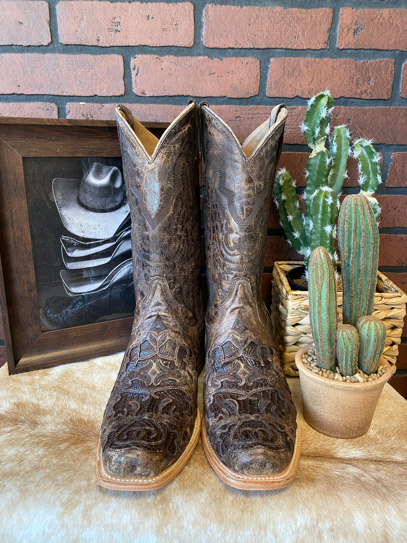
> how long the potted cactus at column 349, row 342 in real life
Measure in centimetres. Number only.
26.3
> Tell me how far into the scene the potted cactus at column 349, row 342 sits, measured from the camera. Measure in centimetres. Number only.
44.1
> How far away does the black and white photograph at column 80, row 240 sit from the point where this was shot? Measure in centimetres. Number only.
59.1
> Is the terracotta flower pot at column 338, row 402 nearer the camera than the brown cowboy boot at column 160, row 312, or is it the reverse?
terracotta flower pot
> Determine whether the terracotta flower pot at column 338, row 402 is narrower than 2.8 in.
No
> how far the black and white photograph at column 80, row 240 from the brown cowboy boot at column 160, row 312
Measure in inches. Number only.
6.3
